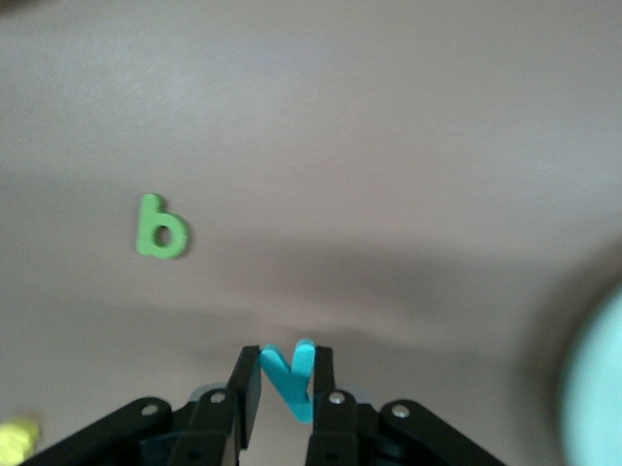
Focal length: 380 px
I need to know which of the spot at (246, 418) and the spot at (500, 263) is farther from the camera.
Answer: the spot at (500, 263)
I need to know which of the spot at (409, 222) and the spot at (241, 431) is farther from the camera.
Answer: the spot at (409, 222)
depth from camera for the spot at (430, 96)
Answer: 0.195 metres
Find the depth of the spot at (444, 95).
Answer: 0.195 metres
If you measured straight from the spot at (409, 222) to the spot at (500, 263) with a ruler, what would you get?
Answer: 0.057 metres
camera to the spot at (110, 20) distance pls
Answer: 0.187 metres
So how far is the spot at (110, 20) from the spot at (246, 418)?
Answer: 0.197 metres
